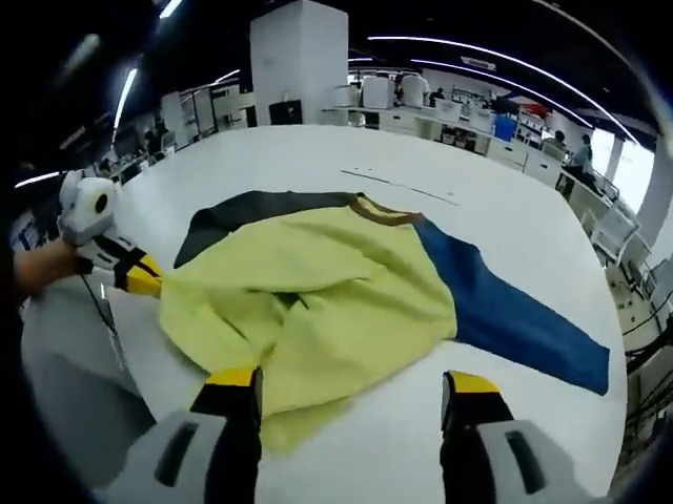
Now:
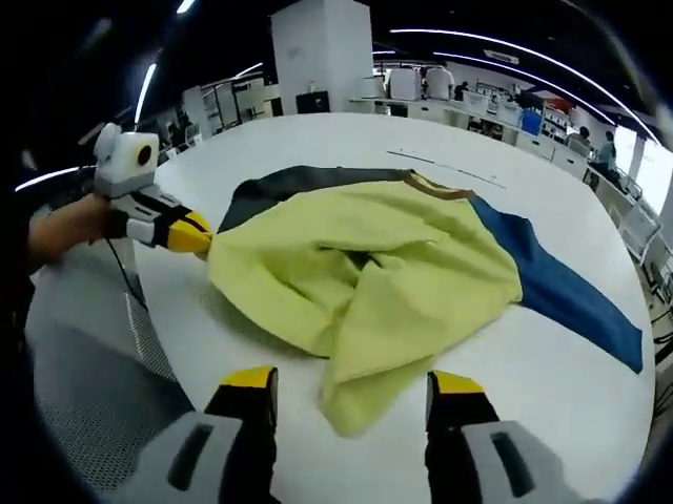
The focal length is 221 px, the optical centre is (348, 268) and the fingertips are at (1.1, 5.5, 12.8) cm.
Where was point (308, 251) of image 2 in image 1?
[240, 293]
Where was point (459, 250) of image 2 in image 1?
[391, 285]
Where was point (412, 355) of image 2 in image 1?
[329, 395]
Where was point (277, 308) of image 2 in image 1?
[215, 348]
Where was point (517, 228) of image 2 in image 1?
[462, 256]
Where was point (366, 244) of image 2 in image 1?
[293, 285]
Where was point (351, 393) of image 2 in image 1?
[280, 424]
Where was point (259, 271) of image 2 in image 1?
[204, 309]
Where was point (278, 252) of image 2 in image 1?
[219, 292]
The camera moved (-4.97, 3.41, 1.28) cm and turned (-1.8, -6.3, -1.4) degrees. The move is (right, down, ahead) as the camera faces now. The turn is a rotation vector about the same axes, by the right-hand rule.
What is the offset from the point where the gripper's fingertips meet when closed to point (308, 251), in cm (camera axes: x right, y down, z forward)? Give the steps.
Match in image 1: (240, 293)
Lens distortion: too large to triangulate
Depth by eye ≈ 20.4 cm
Right of the camera = (x - centre x) * depth / focal length = (308 - 348) * 20.4 / 221 = -3.7 cm
Down from the camera = (y - centre y) * depth / focal length = (251 - 268) * 20.4 / 221 = -1.6 cm
Offset = (right, down, depth) - fingertips = (-3.7, -1.6, 20.4) - (1.1, 5.5, 12.8) = (-4.8, -7.1, 7.6) cm
Would closing now pinch that exact spot? no
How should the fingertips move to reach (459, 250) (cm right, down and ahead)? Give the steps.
Match in image 1: (391, 285)
Lens distortion: too large to triangulate
Depth by eye ≈ 22.8 cm
Right of the camera ≈ 12.5 cm
Down from the camera ≈ -2.0 cm
Offset = (right, down, depth) - fingertips = (12.5, -2.0, 22.8) - (1.1, 5.5, 12.8) = (11.4, -7.5, 10.0) cm
Would closing now pinch that exact spot? no
